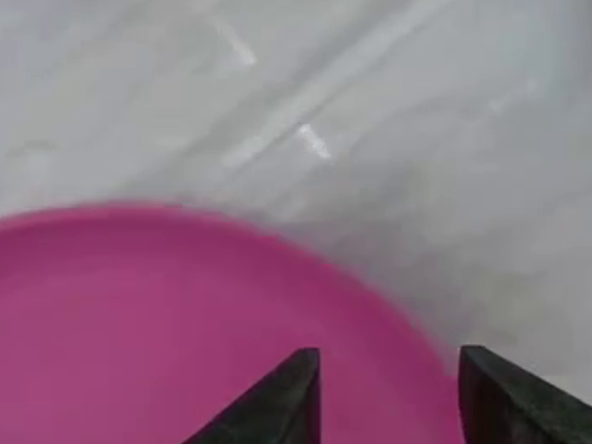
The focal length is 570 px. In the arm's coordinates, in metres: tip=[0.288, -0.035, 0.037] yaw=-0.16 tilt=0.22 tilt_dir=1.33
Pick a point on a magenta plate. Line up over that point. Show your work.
Magenta plate: at (27, 360)
Where the gripper would land: (371, 327)
Error right in the image ≈ -0.096 m
Error up in the image ≈ -0.010 m
Image right, in the arm's axes = (cos(yaw), sin(yaw)) = (cos(-0.16), sin(-0.16)) = (0.987, -0.159)
Image up, in the arm's axes = (-sin(yaw), cos(yaw)) = (0.159, 0.987)
Move = error right × image right + error up × image up = -0.096 × (0.987, -0.159) + (-0.010) × (0.159, 0.987) = (-0.096, 0.005) m
New position = tip + move = (0.288, -0.035) + (-0.096, 0.005) = (0.192, -0.030) m
Length of the move = √((-0.096)² + 0.005²) = 0.096 m
Lined up already (within 0.02 m)? 0.096 ≥ 0.02, so no
